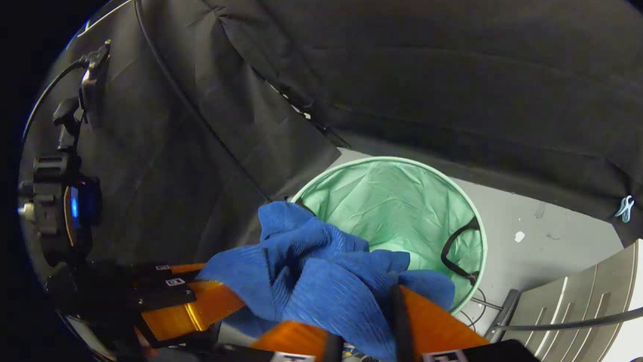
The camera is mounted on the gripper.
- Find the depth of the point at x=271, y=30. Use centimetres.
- 71.0 cm
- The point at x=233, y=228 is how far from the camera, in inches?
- 38.5 in
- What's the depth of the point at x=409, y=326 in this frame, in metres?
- 0.086 m
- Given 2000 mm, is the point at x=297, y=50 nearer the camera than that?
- yes
